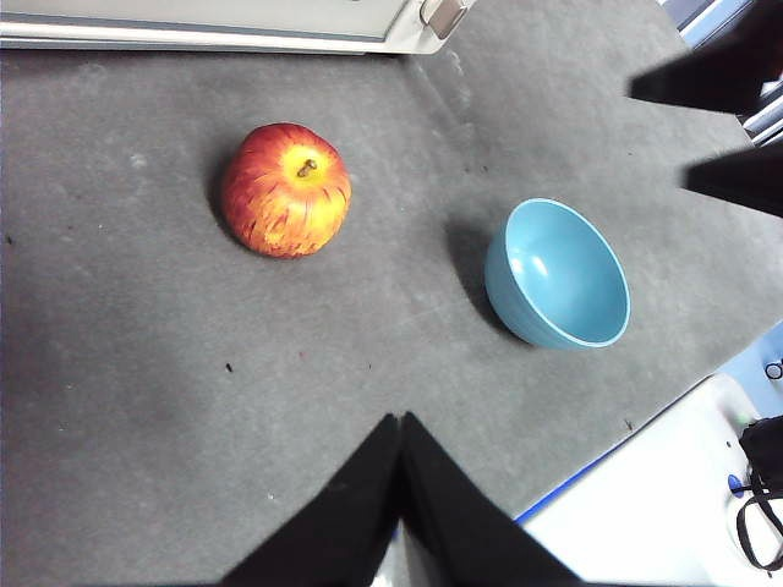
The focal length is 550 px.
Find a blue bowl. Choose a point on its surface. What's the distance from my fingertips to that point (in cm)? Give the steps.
Where the fingertips would meet: pixel (405, 427), depth ≈ 12.3 cm
Blue bowl: pixel (559, 275), depth ≈ 47.4 cm
Ahead = object depth - fingertip depth = 47.4 - 12.3 = 35.1 cm
Right of the fingertips ≈ 13.5 cm
Down from the fingertips ≈ -4.5 cm
Total distance = sqrt(ahead^2 + right^2 + down^2) = sqrt(35.1^2 + 13.5^2 + (-4.5)^2) = 37.9 cm
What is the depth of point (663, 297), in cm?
56.5
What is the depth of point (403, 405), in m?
0.36
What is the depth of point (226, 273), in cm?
33.3
